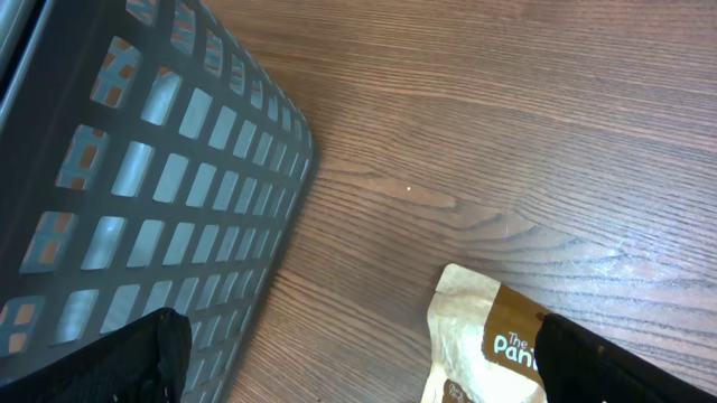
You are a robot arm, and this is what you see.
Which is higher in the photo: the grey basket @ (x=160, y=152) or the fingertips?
the grey basket @ (x=160, y=152)

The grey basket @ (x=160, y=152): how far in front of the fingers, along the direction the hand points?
97 mm

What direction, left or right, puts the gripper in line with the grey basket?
left

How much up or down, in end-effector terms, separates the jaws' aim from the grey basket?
16 mm up

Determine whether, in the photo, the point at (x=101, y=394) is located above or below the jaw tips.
below

